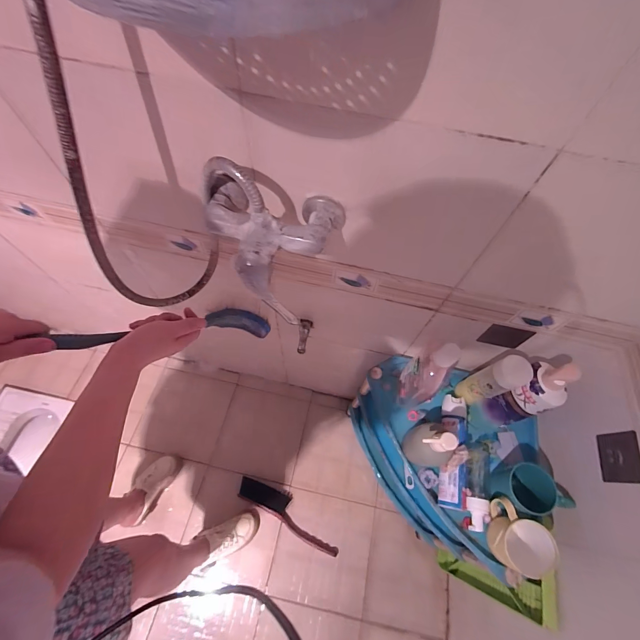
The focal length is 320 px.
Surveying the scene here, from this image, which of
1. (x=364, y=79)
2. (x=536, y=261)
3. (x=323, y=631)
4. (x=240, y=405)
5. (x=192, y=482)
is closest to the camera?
(x=364, y=79)

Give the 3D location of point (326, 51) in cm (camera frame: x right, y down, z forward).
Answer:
(0.6, -24.0, 28.6)

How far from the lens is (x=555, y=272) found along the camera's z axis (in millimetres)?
440

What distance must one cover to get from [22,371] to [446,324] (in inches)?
59.98

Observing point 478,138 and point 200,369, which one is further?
point 200,369

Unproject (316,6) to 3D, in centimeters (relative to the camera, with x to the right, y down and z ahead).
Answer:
(-0.2, -17.1, 17.4)

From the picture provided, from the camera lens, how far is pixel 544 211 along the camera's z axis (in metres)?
0.368

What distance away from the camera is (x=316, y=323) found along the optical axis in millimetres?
784

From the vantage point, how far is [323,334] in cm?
82.9

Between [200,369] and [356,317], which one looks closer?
[356,317]

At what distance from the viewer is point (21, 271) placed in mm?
887

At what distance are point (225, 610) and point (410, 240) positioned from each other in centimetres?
117.6

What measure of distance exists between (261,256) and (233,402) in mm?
965

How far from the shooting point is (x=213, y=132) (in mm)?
392

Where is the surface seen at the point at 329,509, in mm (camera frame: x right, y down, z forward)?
(32, 645, 1089)

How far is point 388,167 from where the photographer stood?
377 mm

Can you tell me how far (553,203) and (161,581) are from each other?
0.995 m

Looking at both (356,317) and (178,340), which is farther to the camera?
(356,317)

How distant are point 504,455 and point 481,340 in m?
0.268

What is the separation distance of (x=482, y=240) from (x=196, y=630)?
1.273 m

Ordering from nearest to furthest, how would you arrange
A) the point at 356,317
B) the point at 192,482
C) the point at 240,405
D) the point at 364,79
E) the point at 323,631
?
1. the point at 364,79
2. the point at 356,317
3. the point at 323,631
4. the point at 192,482
5. the point at 240,405

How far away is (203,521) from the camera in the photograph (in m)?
1.034

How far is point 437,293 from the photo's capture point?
552 millimetres
